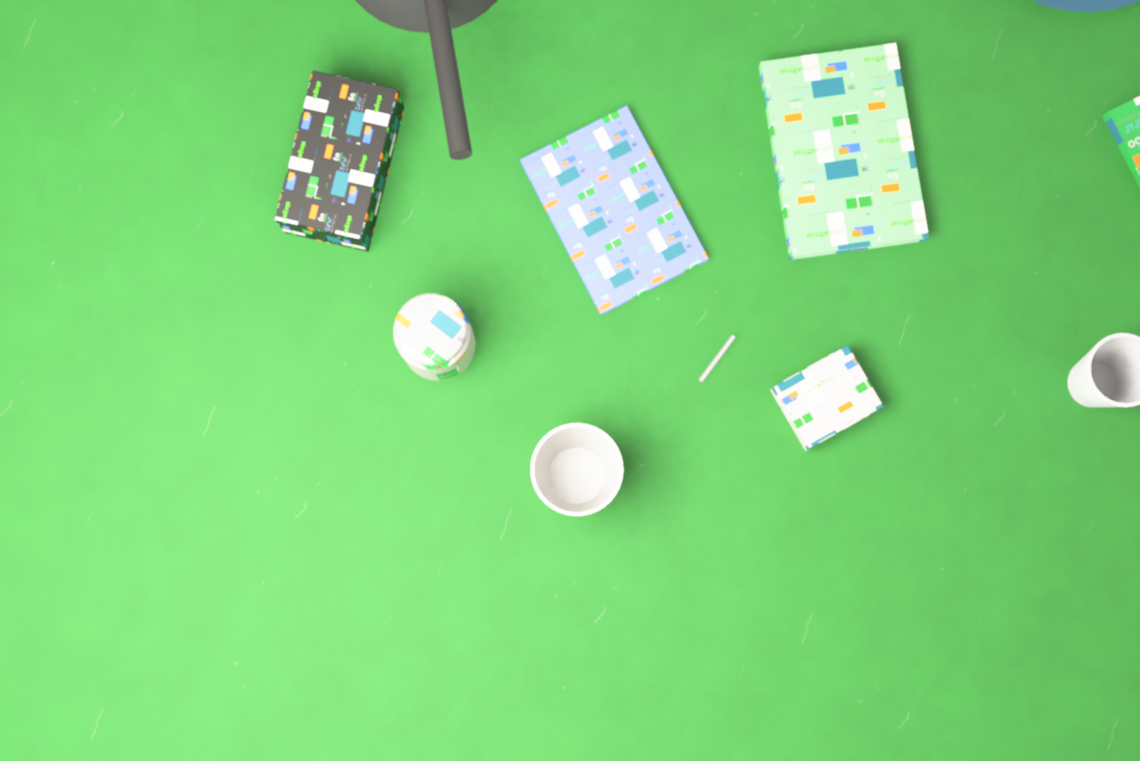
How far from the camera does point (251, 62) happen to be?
183.7cm

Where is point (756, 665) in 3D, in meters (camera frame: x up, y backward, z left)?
(-0.283, -1.762, -0.185)

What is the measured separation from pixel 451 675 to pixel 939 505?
1.692ft

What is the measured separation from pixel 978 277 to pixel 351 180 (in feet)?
2.105

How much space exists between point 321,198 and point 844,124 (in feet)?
1.755

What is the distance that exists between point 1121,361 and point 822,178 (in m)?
0.348

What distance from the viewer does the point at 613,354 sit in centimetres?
180.0

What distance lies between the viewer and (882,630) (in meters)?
1.766

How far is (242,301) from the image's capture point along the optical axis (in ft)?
5.927

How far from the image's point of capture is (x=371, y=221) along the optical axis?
1.787m

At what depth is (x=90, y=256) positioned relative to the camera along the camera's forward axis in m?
1.813

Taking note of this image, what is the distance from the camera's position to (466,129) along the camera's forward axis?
1688 millimetres

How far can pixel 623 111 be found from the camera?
1.821 meters

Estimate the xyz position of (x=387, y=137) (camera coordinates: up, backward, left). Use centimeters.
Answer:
(24.2, -176.8, 18.2)
